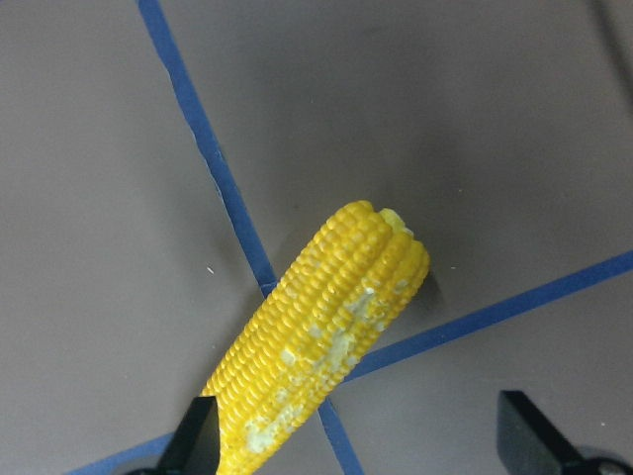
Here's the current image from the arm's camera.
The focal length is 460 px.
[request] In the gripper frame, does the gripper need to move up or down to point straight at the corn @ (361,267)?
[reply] up
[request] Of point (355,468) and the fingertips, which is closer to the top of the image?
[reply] the fingertips
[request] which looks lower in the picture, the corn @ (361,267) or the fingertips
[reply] the fingertips
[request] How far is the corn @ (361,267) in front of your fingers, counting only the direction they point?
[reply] about 1.3 inches
